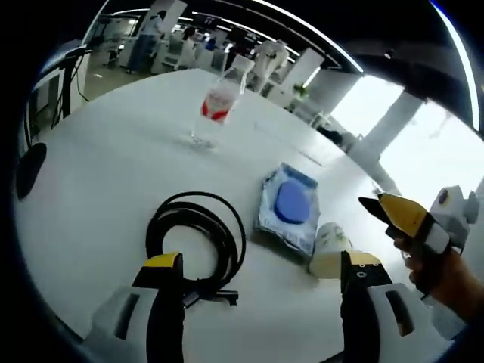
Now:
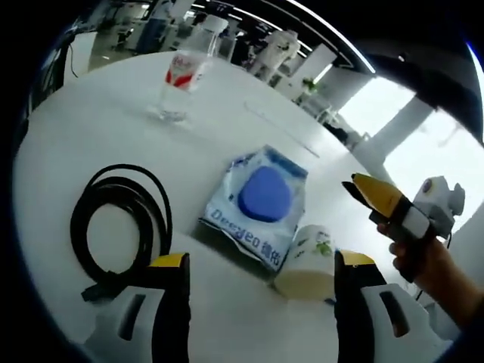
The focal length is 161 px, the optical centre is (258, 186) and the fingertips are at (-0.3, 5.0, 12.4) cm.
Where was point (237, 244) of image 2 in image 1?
[285, 241]
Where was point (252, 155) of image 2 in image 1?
[275, 172]
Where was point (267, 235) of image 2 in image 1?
[300, 233]
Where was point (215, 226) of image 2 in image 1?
[271, 230]
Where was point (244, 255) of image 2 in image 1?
[289, 248]
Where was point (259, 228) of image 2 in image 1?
[294, 228]
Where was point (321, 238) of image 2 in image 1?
[337, 231]
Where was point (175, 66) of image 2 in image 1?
[211, 102]
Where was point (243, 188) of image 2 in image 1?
[276, 200]
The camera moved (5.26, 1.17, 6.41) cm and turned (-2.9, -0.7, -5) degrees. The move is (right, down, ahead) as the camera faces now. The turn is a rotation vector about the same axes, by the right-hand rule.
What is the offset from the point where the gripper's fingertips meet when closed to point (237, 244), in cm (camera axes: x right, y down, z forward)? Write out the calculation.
Same point in image 1: (285, 241)
Lens distortion: small
Corrected for the turn = (285, 241) rotated by (2.9, 0.7, 5) degrees = (282, 234)
Shift in x = 282 − 237 = 45 px
Pixels from centre = 282 − 258 = 24 px
Depth = (focal length × move right − pixels from centre × move ahead) / shift = (161 × 5.26 − 24 × 6.41) / 45 = (846.86 − 153.84) / 45 = 693.02 / 45 = 15.4 cm
Right of the camera ≈ -2.0 cm
Down from the camera ≈ 5.9 cm
Offset = (right, down, depth) − fingertips = (-2.0, 5.9, 15.4) − (-0.3, 5.0, 12.4) = (-1.7, 0.9, 3.0) cm
Between the fingers? no
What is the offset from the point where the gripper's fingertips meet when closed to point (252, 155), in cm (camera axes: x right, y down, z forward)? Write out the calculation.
Same point in image 1: (275, 172)
Lens distortion: small
Corrected for the turn = (275, 172) rotated by (2.9, 0.7, 5) degrees = (279, 165)
Shift in x = 279 − 252 = 27 px
Pixels from centre = 279 − 258 = 21 px
Depth = (focal length × move right − pixels from centre × move ahead) / shift = (161 × 5.26 − 21 × 6.41) / 27 = (846.86 − 134.61) / 27 = 712.25 / 27 = 26.4 cm
Right of the camera ≈ -0.8 cm
Down from the camera ≈ -5.1 cm
Offset = (right, down, depth) − fingertips = (-0.8, -5.1, 26.4) − (-0.3, 5.0, 12.4) = (-0.5, -10.1, 14.0) cm
Between the fingers? no
